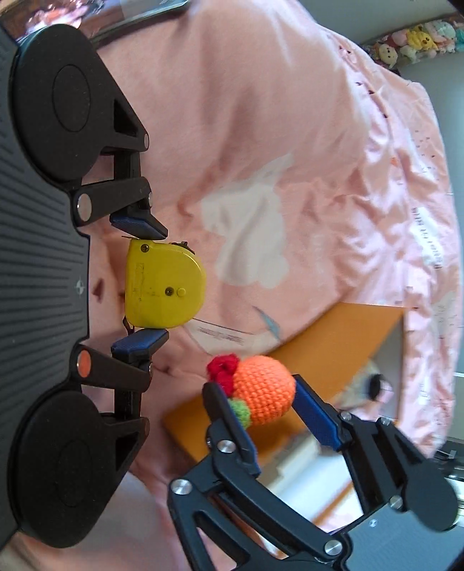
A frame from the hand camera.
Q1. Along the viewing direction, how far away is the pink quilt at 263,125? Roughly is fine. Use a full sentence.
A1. From where the picture was taken, the pink quilt at 263,125 is about 161 mm away.

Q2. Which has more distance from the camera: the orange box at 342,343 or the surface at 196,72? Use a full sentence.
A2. Between the orange box at 342,343 and the surface at 196,72, the one that lies farther from the camera is the orange box at 342,343.

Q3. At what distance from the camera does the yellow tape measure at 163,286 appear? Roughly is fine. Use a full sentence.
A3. The camera is separated from the yellow tape measure at 163,286 by 150 mm.

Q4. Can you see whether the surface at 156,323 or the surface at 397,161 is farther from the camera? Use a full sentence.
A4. Looking at the surface at 156,323 and the surface at 397,161, the one further back is the surface at 397,161.

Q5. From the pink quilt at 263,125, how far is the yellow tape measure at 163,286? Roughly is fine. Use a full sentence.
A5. The actual distance between the pink quilt at 263,125 and the yellow tape measure at 163,286 is close to 129 mm.

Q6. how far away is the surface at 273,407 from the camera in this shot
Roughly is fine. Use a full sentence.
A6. From where the picture was taken, the surface at 273,407 is about 135 mm away.

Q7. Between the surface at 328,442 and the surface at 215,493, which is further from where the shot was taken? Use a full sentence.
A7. As for the surface at 215,493 and the surface at 328,442, the farther away is the surface at 328,442.

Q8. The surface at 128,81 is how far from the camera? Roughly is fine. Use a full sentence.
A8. The camera sees the surface at 128,81 at a depth of 89 mm.

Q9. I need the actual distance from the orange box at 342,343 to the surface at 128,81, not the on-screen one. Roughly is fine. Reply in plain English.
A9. Straight-line distance, the orange box at 342,343 to the surface at 128,81: 290 mm.

